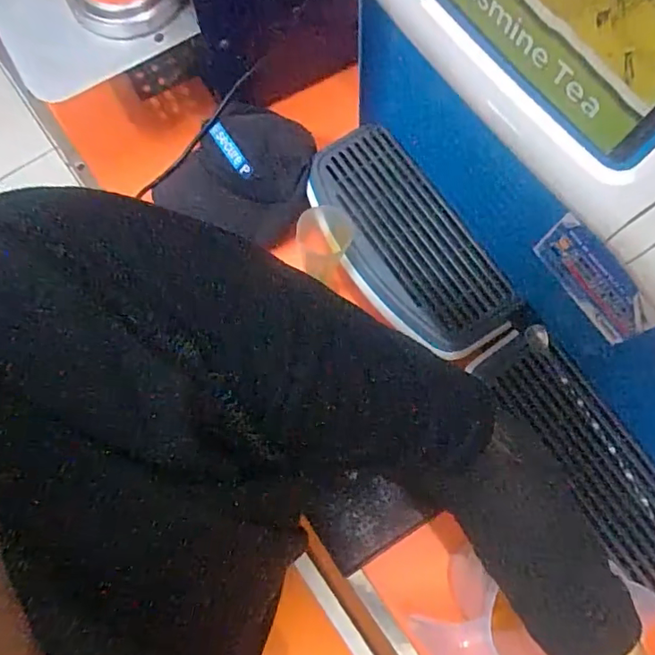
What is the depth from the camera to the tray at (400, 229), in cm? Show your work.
Opposite edges: (324, 148), (481, 347)
Physical size across the line of sight ≈ 25.3 cm
Size in the image = √((481 - 324)² + (347 - 148)²) = 253 px
Focal length ≈ 520 px
Depth = focal length × physical size / size in the image = 520 × 25.3 / 253 = 52.0 cm
